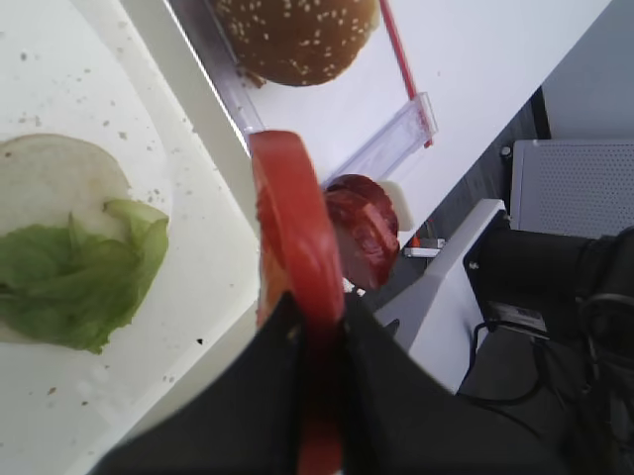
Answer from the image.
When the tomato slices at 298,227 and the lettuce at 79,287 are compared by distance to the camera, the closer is the tomato slices.
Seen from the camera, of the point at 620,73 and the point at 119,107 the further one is the point at 620,73.
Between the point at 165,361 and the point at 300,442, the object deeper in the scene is the point at 165,361.
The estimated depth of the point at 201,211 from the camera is 27.0 cm.
